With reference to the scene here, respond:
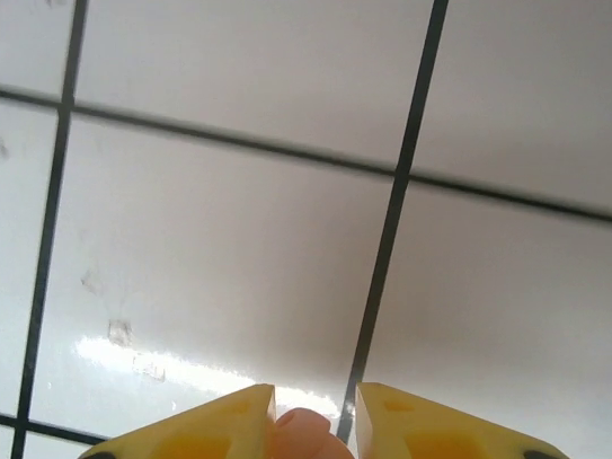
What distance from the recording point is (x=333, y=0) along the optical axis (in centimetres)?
12.4

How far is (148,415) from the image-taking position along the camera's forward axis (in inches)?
5.37

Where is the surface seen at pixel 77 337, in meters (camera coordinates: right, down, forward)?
(-0.071, 0.033, 0.136)

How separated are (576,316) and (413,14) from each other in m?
0.098

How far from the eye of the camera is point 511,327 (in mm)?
128

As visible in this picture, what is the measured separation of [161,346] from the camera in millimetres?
135

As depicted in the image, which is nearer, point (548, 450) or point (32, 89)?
point (548, 450)

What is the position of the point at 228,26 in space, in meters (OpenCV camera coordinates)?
(-0.022, -0.057, 0.126)

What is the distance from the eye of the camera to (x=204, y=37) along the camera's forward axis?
127mm

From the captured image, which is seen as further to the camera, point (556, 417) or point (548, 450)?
point (556, 417)

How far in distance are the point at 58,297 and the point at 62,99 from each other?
5.9cm

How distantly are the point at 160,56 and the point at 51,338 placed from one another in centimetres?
9.2

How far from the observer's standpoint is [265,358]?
133mm

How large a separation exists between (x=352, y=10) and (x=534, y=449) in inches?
4.44

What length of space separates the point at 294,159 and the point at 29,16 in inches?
3.42

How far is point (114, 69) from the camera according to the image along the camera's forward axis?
0.129 m

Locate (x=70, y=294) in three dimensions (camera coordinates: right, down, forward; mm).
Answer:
(-72, 20, 135)

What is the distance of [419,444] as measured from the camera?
6.9cm

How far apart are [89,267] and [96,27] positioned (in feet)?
0.229

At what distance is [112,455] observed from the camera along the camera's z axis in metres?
0.063
